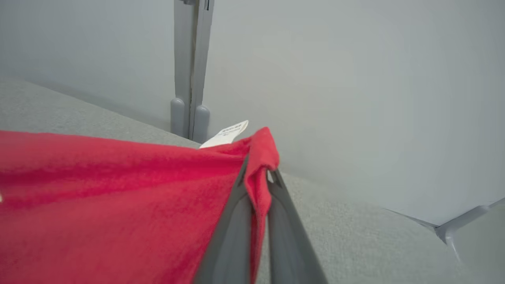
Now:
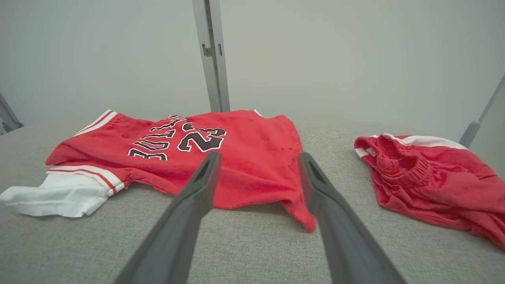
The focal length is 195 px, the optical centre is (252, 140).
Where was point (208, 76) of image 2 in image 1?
[180, 39]
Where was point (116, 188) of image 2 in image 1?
out of view
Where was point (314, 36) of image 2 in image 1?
[360, 39]
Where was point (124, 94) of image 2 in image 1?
[48, 22]
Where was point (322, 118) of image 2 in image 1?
[319, 149]
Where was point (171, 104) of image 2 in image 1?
[116, 61]
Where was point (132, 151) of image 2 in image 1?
out of view
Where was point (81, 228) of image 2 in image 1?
out of view
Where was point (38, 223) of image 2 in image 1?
out of view
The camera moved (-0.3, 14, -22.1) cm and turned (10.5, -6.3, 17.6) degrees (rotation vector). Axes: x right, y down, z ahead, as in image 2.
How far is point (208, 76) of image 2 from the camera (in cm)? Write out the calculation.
Same point in image 1: (180, 39)
Lens distortion: small
Corrected for the turn = (180, 39) rotated by (-10.5, 6.3, -17.6) degrees = (188, 103)
Parallax in y = 103 − 76 = 27 px
Pixels from centre = 103 − 140 = -37 px
Depth = (focal length × move down − pixels from centre × move ahead) / parallax = (195 × 14 − (-37) × (-22.1)) / 27 = (2730 − 817.7) / 27 = 1912.3 / 27 = 70.8 cm
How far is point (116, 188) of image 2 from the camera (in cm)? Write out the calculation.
Same point in image 1: out of view, so can't triangulate
Depth by eye ≈ 24.3 cm
